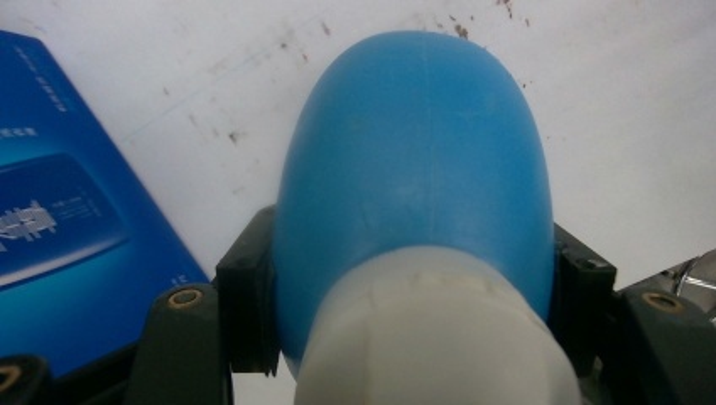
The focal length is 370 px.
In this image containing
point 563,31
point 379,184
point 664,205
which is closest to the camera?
point 379,184

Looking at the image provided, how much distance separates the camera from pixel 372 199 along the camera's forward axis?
7.2 cm

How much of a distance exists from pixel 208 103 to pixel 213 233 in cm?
10.2

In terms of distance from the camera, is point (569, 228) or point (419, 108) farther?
point (569, 228)

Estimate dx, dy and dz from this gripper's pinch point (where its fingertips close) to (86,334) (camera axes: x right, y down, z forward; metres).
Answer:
(-0.153, 0.062, 0.078)

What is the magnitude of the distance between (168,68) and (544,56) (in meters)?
0.269

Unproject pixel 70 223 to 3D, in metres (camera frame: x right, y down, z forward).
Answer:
(-0.168, 0.012, 0.212)

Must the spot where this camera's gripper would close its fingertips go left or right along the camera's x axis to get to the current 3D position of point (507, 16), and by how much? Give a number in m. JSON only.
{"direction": "right", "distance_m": 0.092}

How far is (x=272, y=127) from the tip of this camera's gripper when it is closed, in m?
0.187

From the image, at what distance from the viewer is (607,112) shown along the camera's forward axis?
264 millimetres

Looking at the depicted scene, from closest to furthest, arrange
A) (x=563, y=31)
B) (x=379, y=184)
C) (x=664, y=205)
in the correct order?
(x=379, y=184), (x=563, y=31), (x=664, y=205)

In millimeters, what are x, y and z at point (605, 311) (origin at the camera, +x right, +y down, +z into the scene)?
(51, 23, 76)

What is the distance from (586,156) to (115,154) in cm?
35.4

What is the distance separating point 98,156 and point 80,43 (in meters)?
0.084

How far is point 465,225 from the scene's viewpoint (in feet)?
0.230

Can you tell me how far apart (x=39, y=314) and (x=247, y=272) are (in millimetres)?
170

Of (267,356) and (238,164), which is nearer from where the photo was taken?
(267,356)

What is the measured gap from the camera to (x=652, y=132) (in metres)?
0.267

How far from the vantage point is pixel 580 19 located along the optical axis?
24.8cm

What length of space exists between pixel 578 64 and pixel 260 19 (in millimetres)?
225

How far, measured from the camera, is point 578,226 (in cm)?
28.7

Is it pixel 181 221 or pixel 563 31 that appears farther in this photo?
pixel 181 221

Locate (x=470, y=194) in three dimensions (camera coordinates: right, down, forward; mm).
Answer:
(22, -2, 72)

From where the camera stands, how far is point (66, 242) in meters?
0.205

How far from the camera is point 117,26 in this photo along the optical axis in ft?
0.846

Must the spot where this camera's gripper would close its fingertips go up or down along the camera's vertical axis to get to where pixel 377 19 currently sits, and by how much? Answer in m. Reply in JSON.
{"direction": "up", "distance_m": 0.134}

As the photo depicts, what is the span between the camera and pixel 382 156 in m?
0.075
